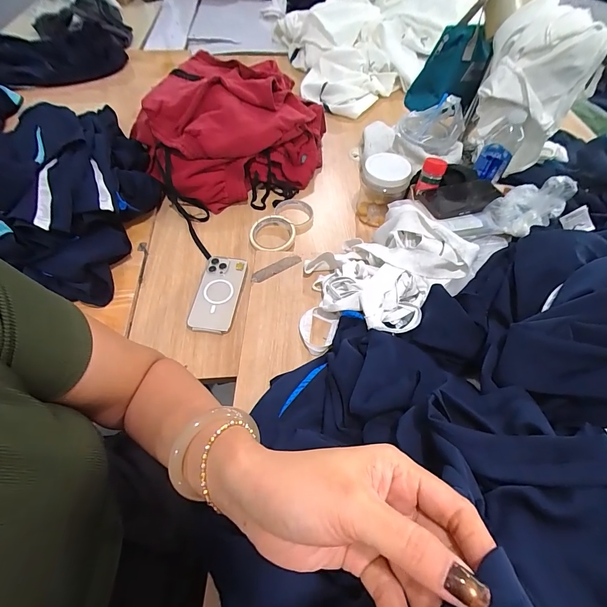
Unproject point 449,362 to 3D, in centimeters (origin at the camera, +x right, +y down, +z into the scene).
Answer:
(20.3, 8.2, 47.6)

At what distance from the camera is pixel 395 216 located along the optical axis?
0.613 m

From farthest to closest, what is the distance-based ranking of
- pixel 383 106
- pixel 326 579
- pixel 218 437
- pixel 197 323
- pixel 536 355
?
pixel 383 106 → pixel 197 323 → pixel 536 355 → pixel 326 579 → pixel 218 437

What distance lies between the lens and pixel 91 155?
648 millimetres

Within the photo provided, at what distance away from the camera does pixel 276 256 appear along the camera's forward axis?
641 millimetres

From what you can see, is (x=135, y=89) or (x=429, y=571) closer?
(x=429, y=571)

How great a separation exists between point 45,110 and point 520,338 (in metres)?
1.095

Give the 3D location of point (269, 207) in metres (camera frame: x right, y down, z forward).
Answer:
(-0.079, -0.222, 0.792)

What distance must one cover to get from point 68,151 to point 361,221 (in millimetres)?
595

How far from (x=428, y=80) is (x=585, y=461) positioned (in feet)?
2.507

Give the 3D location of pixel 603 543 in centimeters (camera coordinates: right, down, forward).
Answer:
(20.0, 16.0, 22.7)

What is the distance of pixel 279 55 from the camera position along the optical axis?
117.8 cm

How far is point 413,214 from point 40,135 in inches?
31.09

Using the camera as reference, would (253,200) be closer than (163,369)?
No

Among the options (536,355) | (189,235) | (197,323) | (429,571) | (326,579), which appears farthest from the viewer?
(189,235)

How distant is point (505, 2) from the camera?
602 mm

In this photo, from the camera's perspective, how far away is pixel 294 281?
0.609 meters

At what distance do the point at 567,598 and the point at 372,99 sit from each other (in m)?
1.150

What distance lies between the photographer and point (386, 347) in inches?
17.70

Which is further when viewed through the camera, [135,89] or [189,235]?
[135,89]

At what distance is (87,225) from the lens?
613 millimetres

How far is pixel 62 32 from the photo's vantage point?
1.057 m

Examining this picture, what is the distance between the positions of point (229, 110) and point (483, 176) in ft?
1.801
